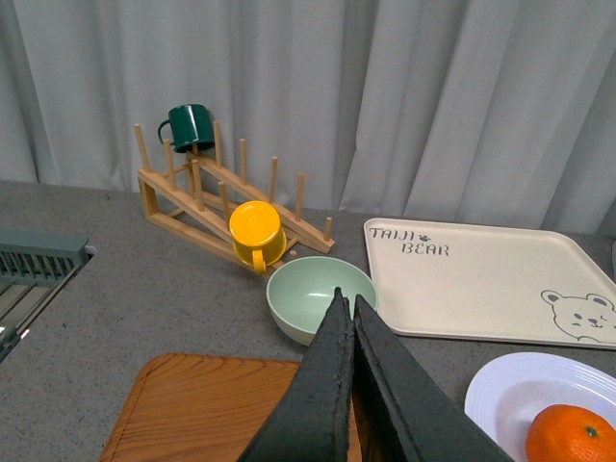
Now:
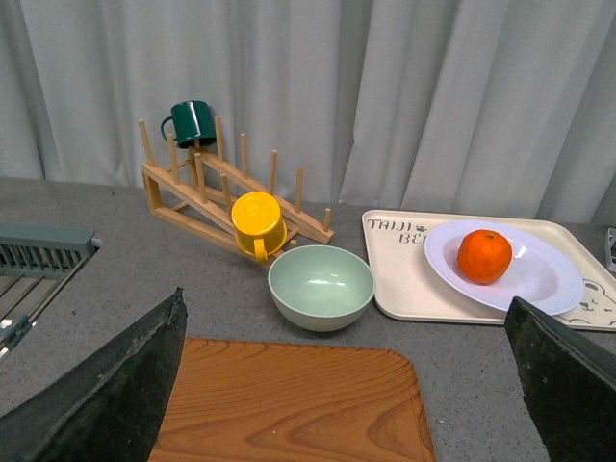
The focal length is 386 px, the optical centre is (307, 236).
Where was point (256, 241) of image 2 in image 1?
[254, 252]
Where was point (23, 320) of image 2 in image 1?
[11, 333]
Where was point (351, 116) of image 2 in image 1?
[354, 122]
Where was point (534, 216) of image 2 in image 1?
[540, 225]
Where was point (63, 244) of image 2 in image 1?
[55, 252]
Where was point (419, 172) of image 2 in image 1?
[422, 180]
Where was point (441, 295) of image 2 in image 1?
[445, 309]
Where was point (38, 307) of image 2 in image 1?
[28, 317]
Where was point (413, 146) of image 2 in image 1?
[417, 153]
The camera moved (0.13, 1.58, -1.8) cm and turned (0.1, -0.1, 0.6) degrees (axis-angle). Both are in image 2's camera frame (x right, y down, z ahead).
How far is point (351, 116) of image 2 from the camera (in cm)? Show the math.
Same point in image 1: (354, 122)
Lens distortion: small
Without the rotation = (354, 122) rotated by (-0.1, 0.1, -0.6) degrees = (353, 122)
Disparity in y = 122 − 116 = 6 px, too small to triangulate
Depth by eye ≈ 69.0 cm
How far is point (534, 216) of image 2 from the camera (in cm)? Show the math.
Same point in image 1: (540, 225)
Lens distortion: small
Without the rotation = (540, 225) rotated by (-0.1, 0.1, -0.6) degrees = (541, 223)
Disparity in x = 541 − 534 = 7 px, too small to triangulate
Depth by eye ≈ 77.0 cm
